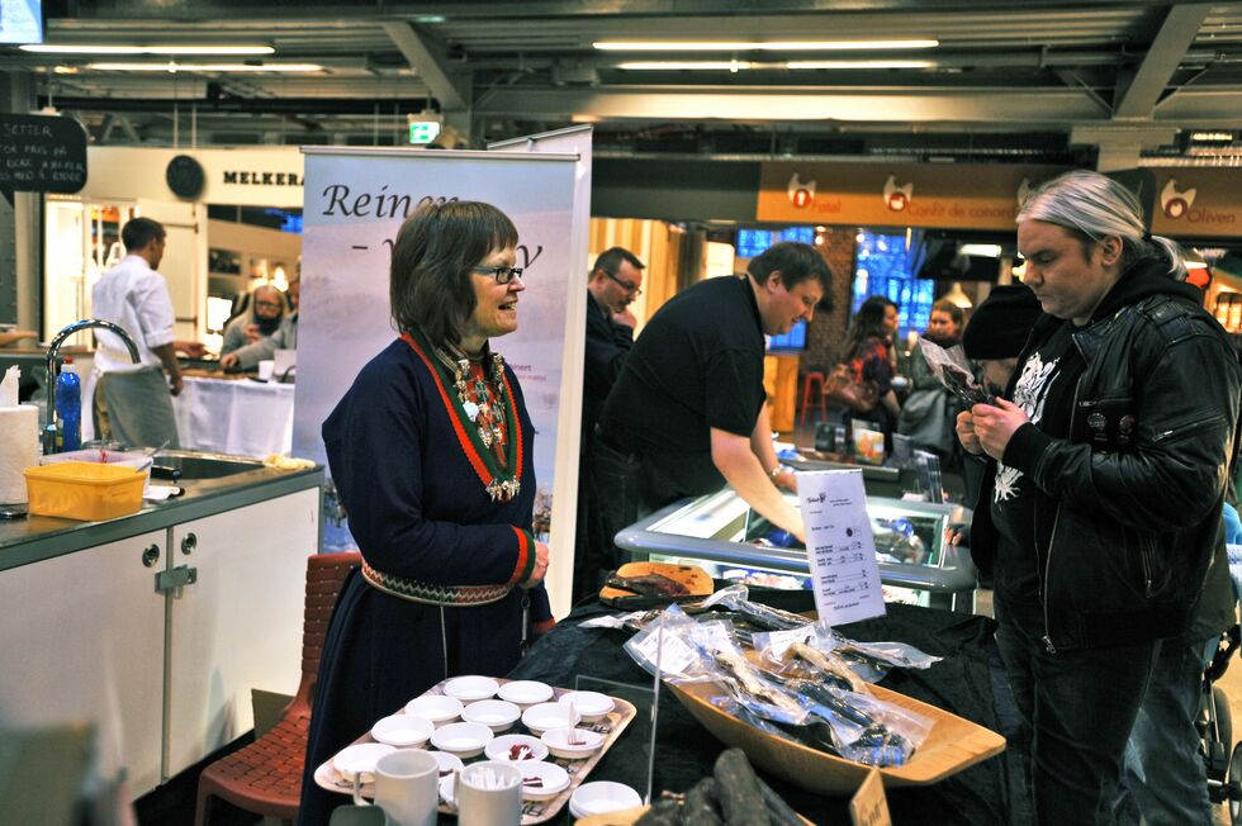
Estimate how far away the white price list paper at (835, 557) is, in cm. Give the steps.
Edge pixels: (827, 469), (853, 623)
Physical size ≈ 31.2 cm
Size in the image = √((853 - 827)² + (623 - 469)²) = 156 px
Focal length ≈ 940 px
Depth = focal length · physical size / size in the image = 940 · 31.2 / 156 = 188.0 cm
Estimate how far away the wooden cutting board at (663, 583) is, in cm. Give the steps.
Edge pixels: (603, 585), (714, 584)
Physical size ≈ 24.7 cm
Size in the image = √((714 - 603)² + (585 - 584)²) = 111 px
Depth = focal length · physical size / size in the image = 940 · 24.7 / 111 = 209.2 cm
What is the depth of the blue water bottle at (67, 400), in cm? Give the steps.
Edge pixels: (66, 360), (66, 452)
Physical size ≈ 29.9 cm
Size in the image = 452 - 360 = 92 px
Depth = focal length · physical size / size in the image = 940 · 29.9 / 92 = 305.5 cm
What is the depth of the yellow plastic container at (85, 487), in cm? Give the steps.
Edge pixels: (25, 486), (143, 494)
Physical size ≈ 30.8 cm
Size in the image = √((143 - 25)² + (494 - 486)²) = 118 px
Depth = focal length · physical size / size in the image = 940 · 30.8 / 118 = 245.4 cm
